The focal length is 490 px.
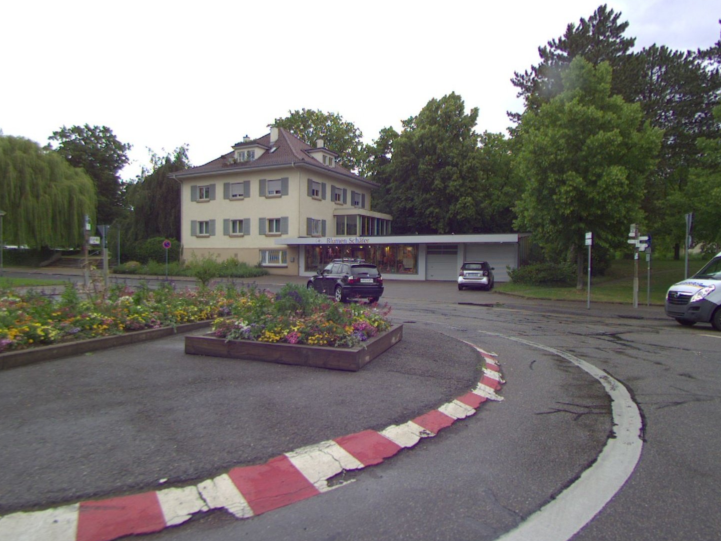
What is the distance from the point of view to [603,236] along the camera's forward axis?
2303cm

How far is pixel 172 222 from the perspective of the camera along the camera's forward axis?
48.3 meters

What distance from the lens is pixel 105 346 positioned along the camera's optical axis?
6768 millimetres

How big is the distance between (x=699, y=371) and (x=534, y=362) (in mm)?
2312

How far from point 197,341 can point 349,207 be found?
38620 millimetres

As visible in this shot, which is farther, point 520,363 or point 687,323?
point 687,323

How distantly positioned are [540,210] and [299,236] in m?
20.3

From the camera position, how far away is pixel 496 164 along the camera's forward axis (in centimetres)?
5434

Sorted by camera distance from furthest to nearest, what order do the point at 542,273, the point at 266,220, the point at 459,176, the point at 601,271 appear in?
the point at 459,176 > the point at 266,220 > the point at 601,271 > the point at 542,273

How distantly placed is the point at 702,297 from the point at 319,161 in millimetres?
34124

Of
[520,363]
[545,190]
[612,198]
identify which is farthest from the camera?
[545,190]

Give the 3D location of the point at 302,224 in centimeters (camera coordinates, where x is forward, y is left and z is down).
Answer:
(4135, 491, -371)

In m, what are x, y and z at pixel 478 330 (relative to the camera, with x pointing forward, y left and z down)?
(11.33, -2.66, 1.30)

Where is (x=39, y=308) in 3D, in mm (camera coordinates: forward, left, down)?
(6966, 4687, 525)

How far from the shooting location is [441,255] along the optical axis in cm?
3553

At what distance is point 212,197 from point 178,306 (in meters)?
37.6

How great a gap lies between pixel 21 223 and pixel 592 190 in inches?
2191

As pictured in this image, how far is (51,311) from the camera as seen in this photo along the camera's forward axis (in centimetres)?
695

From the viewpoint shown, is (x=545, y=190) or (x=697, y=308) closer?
(x=697, y=308)

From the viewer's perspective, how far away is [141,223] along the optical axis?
4807 cm

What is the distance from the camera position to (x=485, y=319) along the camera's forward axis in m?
13.6

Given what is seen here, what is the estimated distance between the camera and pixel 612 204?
2194cm

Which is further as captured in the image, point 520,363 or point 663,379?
point 520,363
